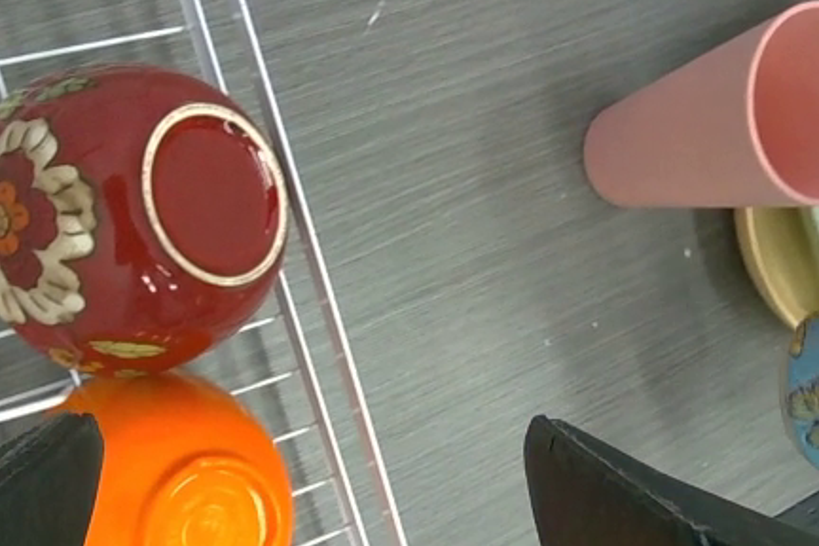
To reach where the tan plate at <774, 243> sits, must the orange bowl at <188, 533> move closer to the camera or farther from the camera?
Farther.
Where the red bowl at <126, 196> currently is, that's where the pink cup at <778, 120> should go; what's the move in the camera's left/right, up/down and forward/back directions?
Left: 29.2 cm, then down: 7.0 cm, then back: 16.1 cm.
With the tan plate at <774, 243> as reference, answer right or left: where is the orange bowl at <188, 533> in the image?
Left.
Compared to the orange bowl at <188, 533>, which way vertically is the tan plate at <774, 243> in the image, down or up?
Up.
